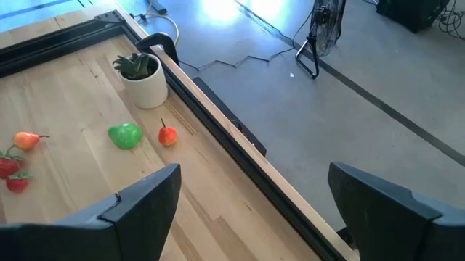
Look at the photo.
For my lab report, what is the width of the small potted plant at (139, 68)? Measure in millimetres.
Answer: Approximately 72 mm
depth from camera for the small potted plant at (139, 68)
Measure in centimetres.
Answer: Approximately 41.4 cm
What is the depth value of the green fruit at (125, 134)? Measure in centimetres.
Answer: Approximately 40.0 cm
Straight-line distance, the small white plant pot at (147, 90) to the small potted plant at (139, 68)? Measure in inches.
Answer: Approximately 1.6 in
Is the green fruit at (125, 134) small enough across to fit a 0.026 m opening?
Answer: No
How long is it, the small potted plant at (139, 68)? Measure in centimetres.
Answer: Approximately 10.1 cm
